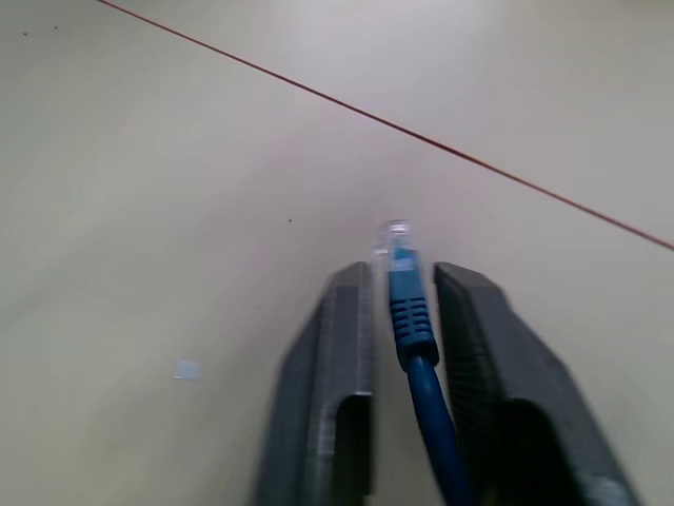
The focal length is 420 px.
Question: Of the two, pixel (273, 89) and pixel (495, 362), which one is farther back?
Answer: pixel (273, 89)

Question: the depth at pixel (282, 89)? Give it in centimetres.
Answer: 16.1

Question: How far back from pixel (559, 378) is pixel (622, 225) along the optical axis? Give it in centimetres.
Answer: 6.6

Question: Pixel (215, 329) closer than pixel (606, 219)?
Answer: Yes.

